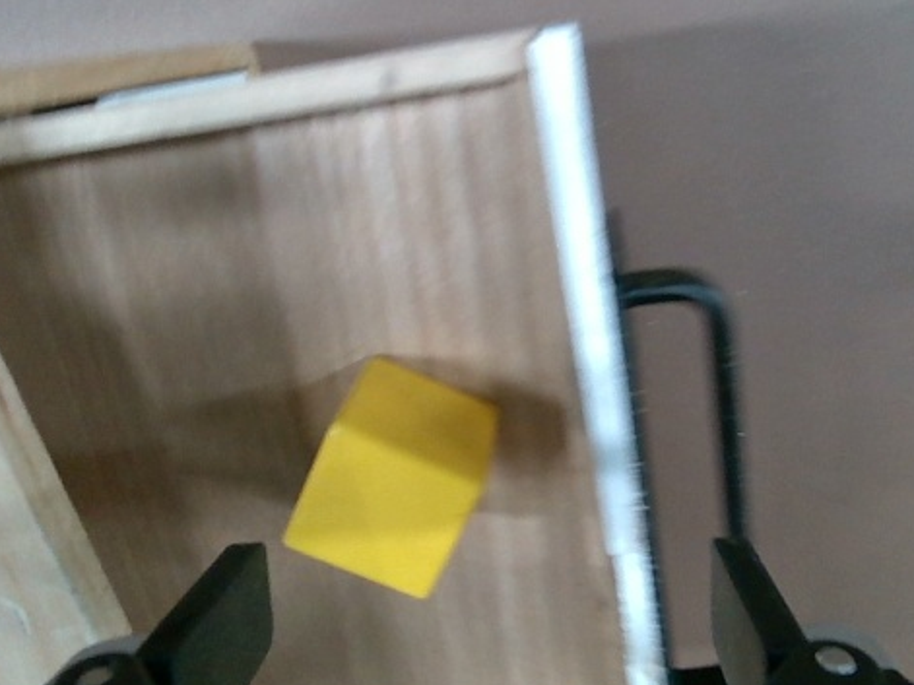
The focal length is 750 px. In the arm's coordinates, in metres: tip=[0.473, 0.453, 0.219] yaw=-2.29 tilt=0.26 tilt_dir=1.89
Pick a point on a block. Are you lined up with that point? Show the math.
Block: at (394, 476)
Where the gripper would land: (532, 397)
Gap right in the image ~ -0.030 m
Gap up in the image ~ -0.002 m
Image right, in the arm's axes = (cos(yaw), sin(yaw)) = (cos(-2.29), sin(-2.29)) = (-0.659, -0.752)
Image up, in the arm's axes = (-sin(yaw), cos(yaw)) = (0.752, -0.659)
Move = gap right * image right + gap up * image up = -0.030 * (-0.659, -0.752) + (-0.002) * (0.752, -0.659) = (0.018, 0.024) m
Target = tip + move = (0.473, 0.453) + (0.018, 0.024) = (0.491, 0.477) m
Length of the move = sqrt(0.018**2 + 0.024**2) = 0.030 m
Lined up (within 0.02 m)? 0.030 >= 0.02, so no
